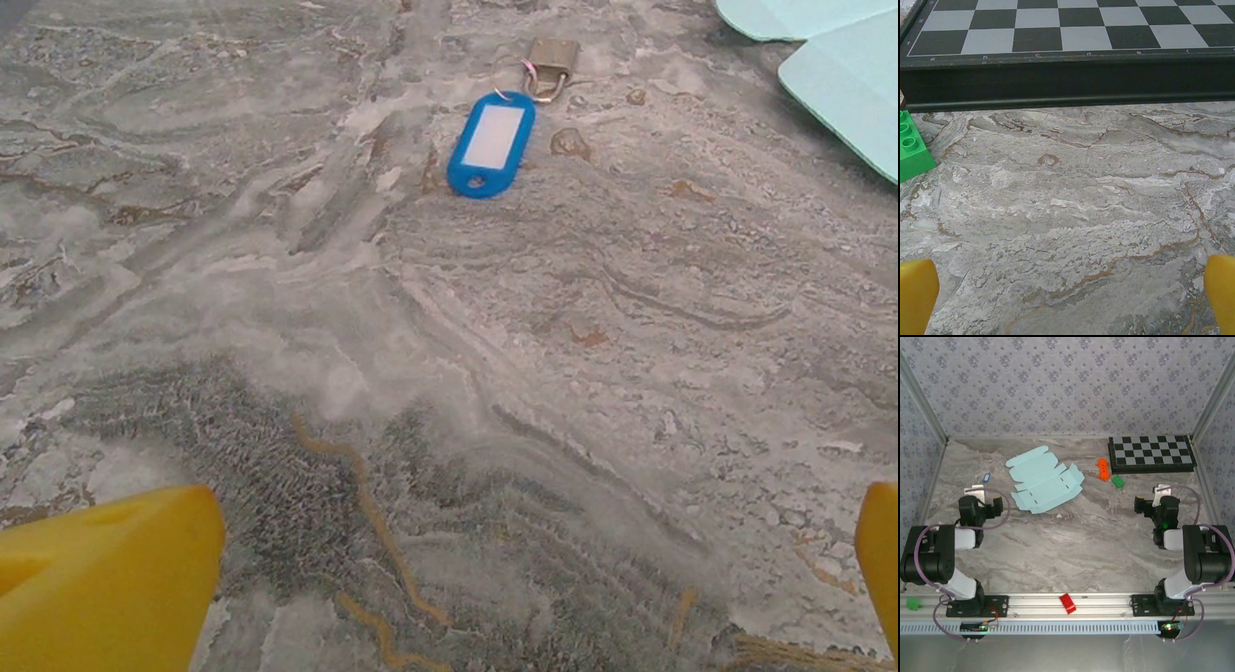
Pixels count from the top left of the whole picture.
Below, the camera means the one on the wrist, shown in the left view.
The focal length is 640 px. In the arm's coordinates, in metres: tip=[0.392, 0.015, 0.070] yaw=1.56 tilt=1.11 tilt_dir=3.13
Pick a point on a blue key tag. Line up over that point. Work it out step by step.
Blue key tag: at (490, 141)
Spot straight below the gripper: (538, 601)
Error right in the picture ≈ -0.014 m
Error up in the picture ≈ 0.139 m
Picture right, in the arm's axes = (cos(yaw), sin(yaw)) = (cos(1.56), sin(1.56)) = (0.011, 1.000)
Picture up, in the arm's axes = (-sin(yaw), cos(yaw)) = (-1.000, 0.011)
Move = error right × picture right + error up × picture up = -0.014 × (0.011, 1.000) + 0.139 × (-1.000, 0.011) = (-0.139, -0.012) m
Goal = tip + move = (0.392, 0.015) + (-0.139, -0.012) = (0.253, 0.003) m
Distance to move = √((-0.139)² + (-0.012)²) = 0.140 m
Already lined up (within 0.02 m)? 0.140 ≥ 0.02, so no
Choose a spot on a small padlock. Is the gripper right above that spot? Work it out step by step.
Small padlock: at (551, 65)
Spot straight below the gripper: (538, 601)
Error right in the picture ≈ 0.007 m
Error up in the picture ≈ 0.183 m
Picture right, in the arm's axes = (cos(yaw), sin(yaw)) = (cos(1.56), sin(1.56)) = (0.011, 1.000)
Picture up, in the arm's axes = (-sin(yaw), cos(yaw)) = (-1.000, 0.011)
Move = error right × picture right + error up × picture up = 0.007 × (0.011, 1.000) + 0.183 × (-1.000, 0.011) = (-0.183, 0.009) m
Goal = tip + move = (0.392, 0.015) + (-0.183, 0.009) = (0.209, 0.024) m
Distance to move = √((-0.183)² + 0.009²) = 0.183 m
Lined up (within 0.02 m)? 0.183 ≥ 0.02, so no
